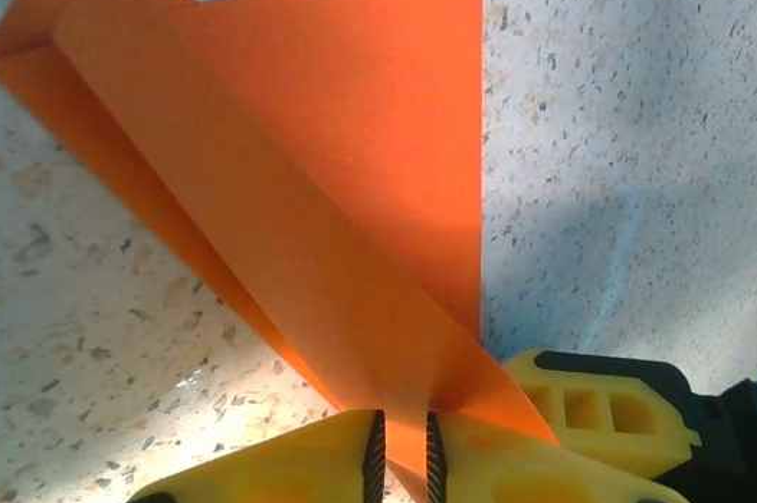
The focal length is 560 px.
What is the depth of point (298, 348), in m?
0.10
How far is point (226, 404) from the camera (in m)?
0.10
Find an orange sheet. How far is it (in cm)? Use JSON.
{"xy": [288, 130], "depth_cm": 8.8}
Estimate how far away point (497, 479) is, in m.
0.07
